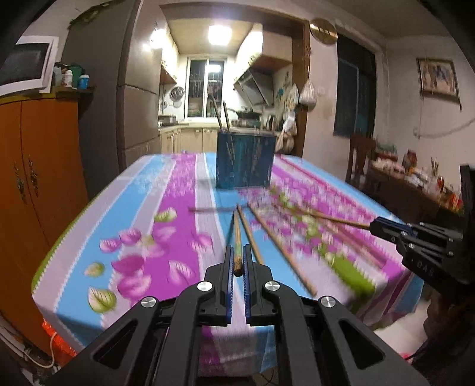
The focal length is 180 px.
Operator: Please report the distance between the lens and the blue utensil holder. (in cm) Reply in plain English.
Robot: It's about 41.6 centimetres away.
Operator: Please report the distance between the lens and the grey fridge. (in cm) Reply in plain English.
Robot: It's about 75.0 centimetres away.
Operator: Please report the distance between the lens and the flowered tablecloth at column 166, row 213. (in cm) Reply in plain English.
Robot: It's about 32.5 centimetres away.
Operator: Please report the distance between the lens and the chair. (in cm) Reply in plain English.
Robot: It's about 174.7 centimetres away.
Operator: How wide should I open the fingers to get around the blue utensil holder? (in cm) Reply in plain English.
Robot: Best guess: 14.1 centimetres.
